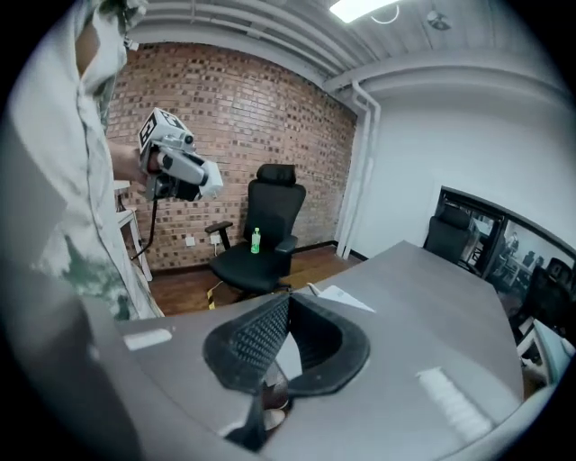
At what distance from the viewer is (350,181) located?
1.980m

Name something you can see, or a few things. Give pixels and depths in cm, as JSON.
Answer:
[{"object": "brick wall", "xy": [242, 118], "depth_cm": 102.3}]

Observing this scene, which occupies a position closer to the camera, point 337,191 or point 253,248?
point 253,248

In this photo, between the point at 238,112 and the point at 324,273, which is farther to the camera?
the point at 324,273

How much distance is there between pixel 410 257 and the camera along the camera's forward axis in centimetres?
61.8

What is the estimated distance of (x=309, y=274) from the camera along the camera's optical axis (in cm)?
154.3

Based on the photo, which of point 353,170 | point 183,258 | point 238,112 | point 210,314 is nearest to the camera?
point 210,314

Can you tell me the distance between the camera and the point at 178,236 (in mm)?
1082

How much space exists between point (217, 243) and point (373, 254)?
6.575 feet

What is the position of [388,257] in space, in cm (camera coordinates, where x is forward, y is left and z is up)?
(58.5, -49.8, -15.5)

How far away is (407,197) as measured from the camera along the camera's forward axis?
4.283ft

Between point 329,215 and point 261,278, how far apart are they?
160.8 centimetres

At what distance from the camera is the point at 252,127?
3.617 feet

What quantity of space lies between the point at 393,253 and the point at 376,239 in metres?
1.217

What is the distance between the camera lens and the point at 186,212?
1.063 m

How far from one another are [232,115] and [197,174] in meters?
1.305

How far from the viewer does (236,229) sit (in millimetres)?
1377

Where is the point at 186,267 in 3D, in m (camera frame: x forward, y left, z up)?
(1.201, 1.071, -0.430)
